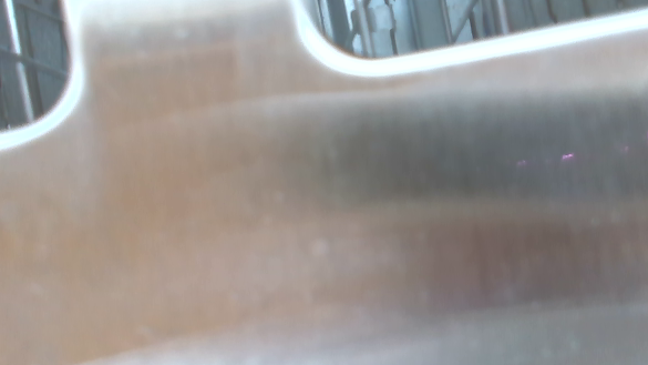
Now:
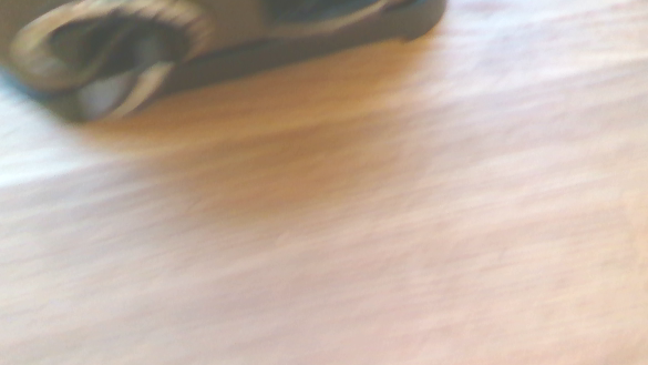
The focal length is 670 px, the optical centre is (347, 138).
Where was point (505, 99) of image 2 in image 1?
out of view
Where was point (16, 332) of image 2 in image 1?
out of view
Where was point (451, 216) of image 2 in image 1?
out of view
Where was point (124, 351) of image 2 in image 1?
out of view
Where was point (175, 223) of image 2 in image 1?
out of view
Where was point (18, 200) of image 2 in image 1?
out of view
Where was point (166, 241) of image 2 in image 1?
out of view
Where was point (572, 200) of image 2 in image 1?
out of view
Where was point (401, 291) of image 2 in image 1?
out of view
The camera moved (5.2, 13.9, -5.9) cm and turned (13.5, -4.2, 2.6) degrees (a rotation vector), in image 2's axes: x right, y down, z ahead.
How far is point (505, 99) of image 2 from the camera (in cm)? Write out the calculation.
Match in image 1: out of view, so can't triangulate
Depth by eye: about 23.0 cm
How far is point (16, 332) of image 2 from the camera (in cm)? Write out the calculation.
Match in image 1: out of view, so can't triangulate
Depth by eye: about 22.1 cm
